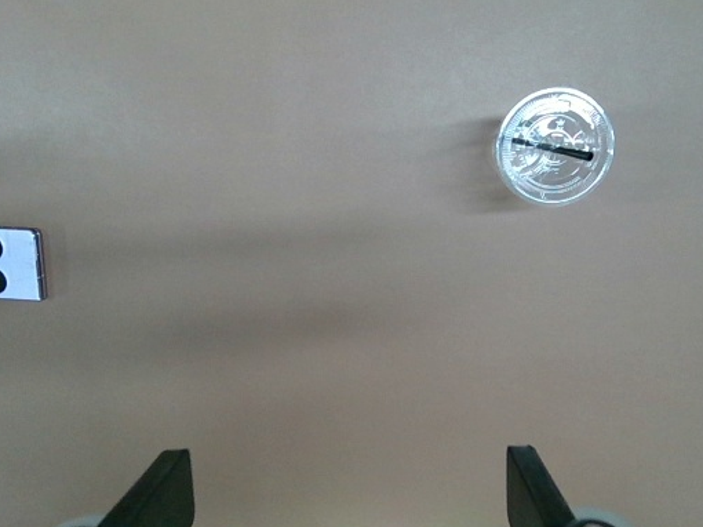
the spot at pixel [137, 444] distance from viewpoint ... 0.694 m.
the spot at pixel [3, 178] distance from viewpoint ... 0.635 m.
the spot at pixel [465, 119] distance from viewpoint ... 0.570 m.
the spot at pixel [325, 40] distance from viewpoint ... 0.567 m.
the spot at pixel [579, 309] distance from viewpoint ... 0.601 m.
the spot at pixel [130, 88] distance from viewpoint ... 0.599 m.
